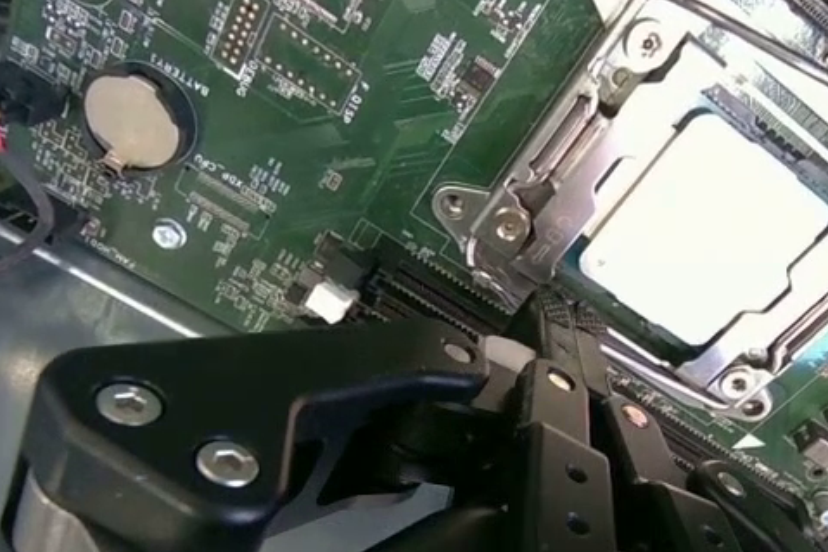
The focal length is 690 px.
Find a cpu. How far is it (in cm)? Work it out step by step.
Position in the image: (732, 218)
Opposite edges: (647, 317), (772, 156)
Size in the image = √((772 − 647)² + (317 − 156)²) = 204 px
Real size ≈ 4.3 cm
Depth = focal length × real size / size in the image = 690 × 4.3 / 204 = 14.5 cm
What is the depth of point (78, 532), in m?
0.07
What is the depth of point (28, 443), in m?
0.07
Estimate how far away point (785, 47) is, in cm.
13.1
